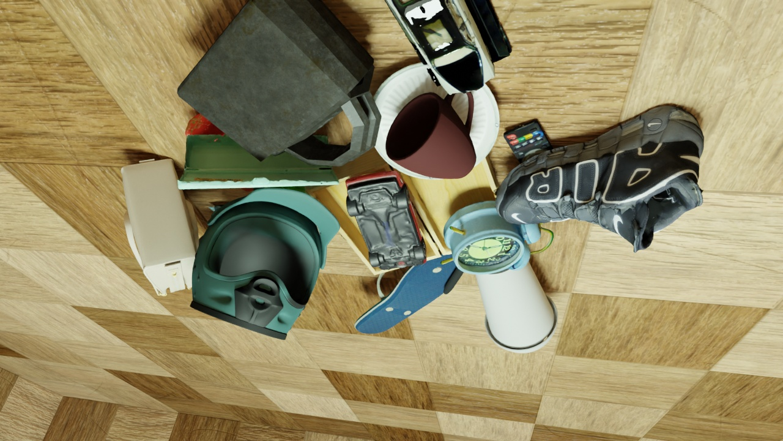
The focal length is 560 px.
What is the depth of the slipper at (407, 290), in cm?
104.8
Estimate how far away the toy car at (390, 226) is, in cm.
78.1
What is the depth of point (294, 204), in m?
0.870
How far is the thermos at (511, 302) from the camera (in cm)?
96.2
